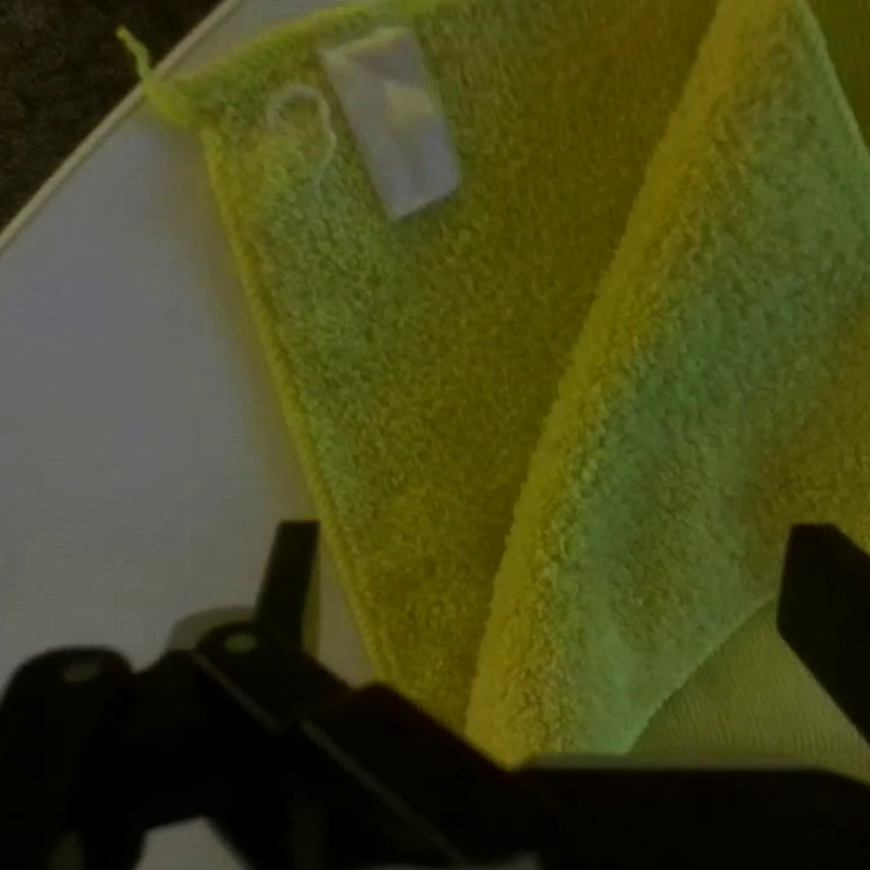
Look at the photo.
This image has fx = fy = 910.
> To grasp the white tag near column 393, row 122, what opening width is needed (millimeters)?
About 20 millimeters across.
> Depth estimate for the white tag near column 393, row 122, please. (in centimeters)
Roughly 20 centimeters.
